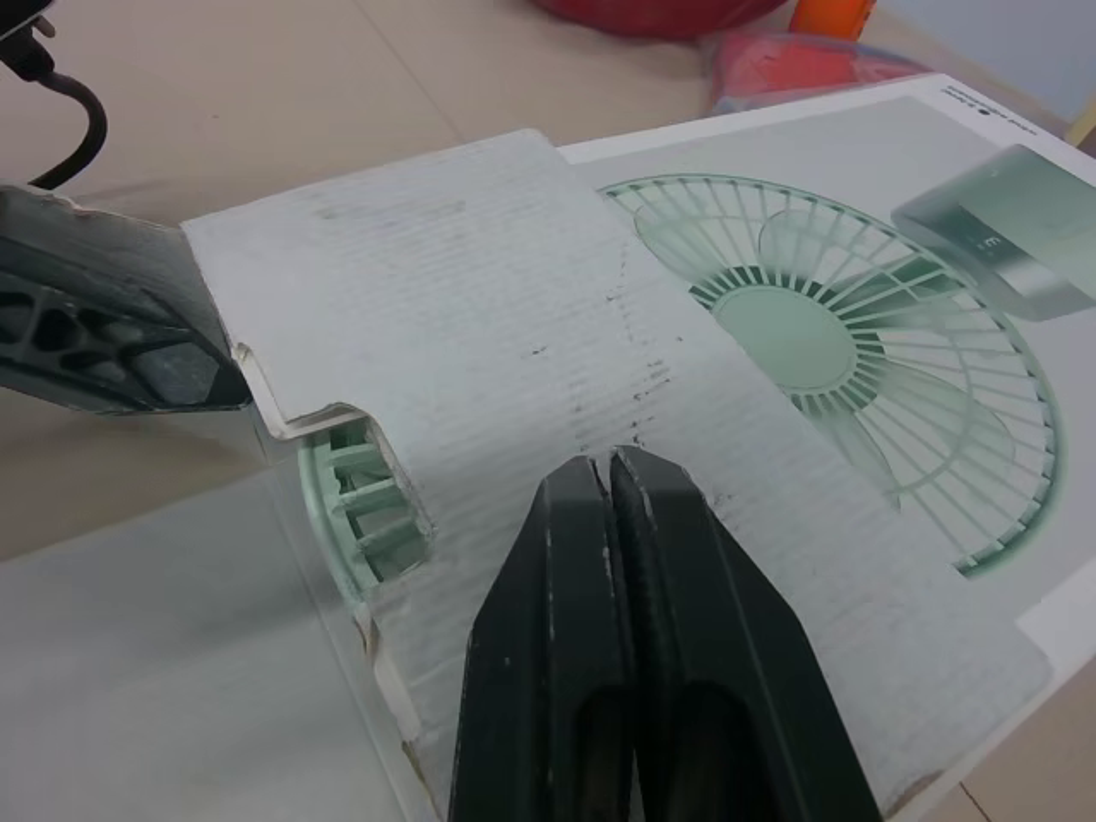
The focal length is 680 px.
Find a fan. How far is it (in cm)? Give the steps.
Position in the image: (881, 341)
Edge pixels: (715, 175), (1045, 504)
Span in the image = √((1045 - 715)² + (504 - 175)²) = 466 px
Real span ≈ 10.3 cm
Depth = focal length · real span / span in the image = 680 · 10.3 / 466 = 15.0 cm
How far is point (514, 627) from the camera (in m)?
0.067
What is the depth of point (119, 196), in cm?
25.4
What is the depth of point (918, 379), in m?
0.133
